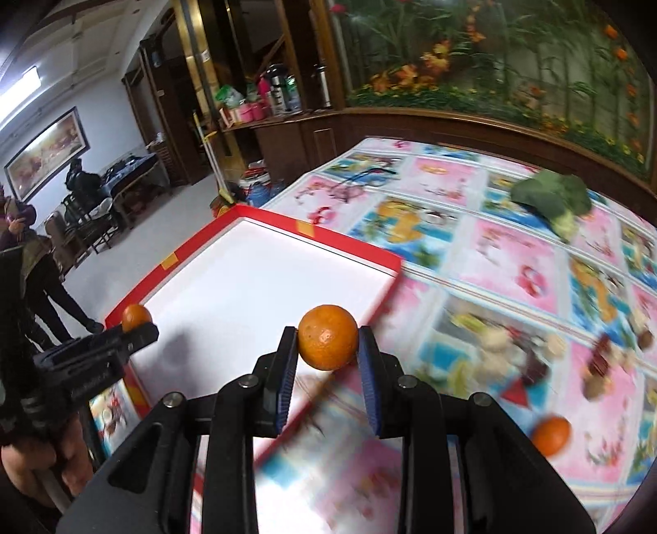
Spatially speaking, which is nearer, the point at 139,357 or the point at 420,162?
the point at 139,357

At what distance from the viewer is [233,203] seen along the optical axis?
6.486 ft

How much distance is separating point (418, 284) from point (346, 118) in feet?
4.206

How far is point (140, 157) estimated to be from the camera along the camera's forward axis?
2.845m

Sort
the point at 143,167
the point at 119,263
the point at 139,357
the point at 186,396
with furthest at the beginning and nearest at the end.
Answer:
the point at 143,167 > the point at 119,263 > the point at 139,357 > the point at 186,396

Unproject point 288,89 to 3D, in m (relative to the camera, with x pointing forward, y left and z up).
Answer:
(1.351, 0.249, 1.205)

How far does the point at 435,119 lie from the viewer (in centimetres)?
91.7

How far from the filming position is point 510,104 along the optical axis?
69.9cm

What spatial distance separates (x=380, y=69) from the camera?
0.959 metres

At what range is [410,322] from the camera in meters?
0.208

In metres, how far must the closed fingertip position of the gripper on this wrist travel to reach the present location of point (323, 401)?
0.075

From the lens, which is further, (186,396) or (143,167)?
(143,167)

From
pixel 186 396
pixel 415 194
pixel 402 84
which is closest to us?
pixel 186 396

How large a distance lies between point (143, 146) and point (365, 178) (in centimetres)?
495.3

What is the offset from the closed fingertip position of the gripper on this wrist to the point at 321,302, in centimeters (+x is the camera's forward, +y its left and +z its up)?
(10.4, 0.5, 0.7)

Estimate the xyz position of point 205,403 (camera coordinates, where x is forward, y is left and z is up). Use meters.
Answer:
(0.067, 0.038, -0.043)

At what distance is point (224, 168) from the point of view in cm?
208.2

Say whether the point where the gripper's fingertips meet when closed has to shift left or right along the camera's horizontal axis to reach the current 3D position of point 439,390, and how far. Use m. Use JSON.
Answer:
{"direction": "right", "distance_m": 0.084}

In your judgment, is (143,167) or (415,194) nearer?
(415,194)

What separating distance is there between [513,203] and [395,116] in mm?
971

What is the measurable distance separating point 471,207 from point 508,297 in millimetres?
165

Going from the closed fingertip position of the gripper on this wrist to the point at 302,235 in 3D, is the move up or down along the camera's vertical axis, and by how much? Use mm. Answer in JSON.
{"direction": "up", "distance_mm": 78}

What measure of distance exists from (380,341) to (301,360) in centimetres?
6.6

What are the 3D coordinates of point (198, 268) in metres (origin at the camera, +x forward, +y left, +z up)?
(0.301, 0.166, 0.004)

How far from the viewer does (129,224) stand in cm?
264.0

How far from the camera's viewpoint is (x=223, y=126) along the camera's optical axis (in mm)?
1641

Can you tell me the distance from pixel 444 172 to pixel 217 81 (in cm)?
192.3
